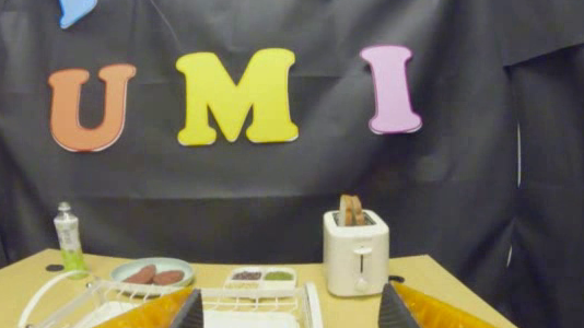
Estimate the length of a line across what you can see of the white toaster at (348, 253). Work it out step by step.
Actual size ≈ 13.1 cm
Edges: (323, 254), (388, 252)
Size in pixels = √((388 − 323)² + (254 − 252)²) = 65 px
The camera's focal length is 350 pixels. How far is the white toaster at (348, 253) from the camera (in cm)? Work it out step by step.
Distance = focal length × actual size / size in pixels = 350 × 13.1 / 65 = 70.5 cm
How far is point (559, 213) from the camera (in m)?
0.768
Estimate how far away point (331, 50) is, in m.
0.999
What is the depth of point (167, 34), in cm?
96.2
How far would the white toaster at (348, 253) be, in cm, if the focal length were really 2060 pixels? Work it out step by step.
Distance = focal length × actual size / size in pixels = 2060 × 13.1 / 65 = 415.2 cm
